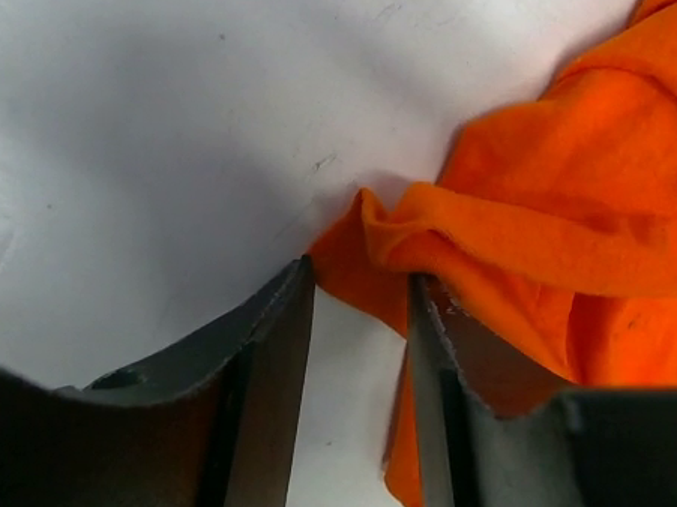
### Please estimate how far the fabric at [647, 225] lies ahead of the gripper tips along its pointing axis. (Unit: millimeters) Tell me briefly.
Around 15 millimetres forward.

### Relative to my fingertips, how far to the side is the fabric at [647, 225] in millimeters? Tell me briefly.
It's 77 millimetres right.

